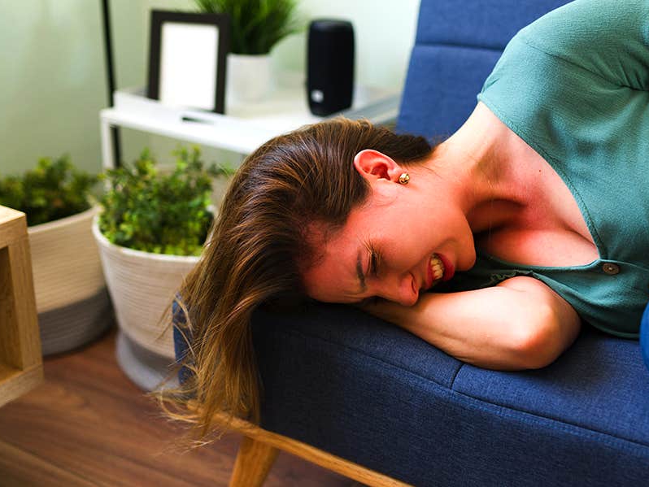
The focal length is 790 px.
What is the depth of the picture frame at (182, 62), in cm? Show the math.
Opposite edges: (187, 11), (187, 108)
Real size ~ 22.9 cm
Size in pixels = 108 - 11 = 97 px
Depth = focal length * real size / size in pixels = 790 * 22.9 / 97 = 186.5 cm
